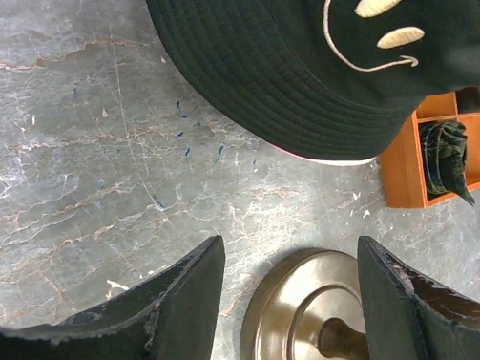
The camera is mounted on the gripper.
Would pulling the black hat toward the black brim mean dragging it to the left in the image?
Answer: Yes
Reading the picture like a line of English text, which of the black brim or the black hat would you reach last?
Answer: The black hat
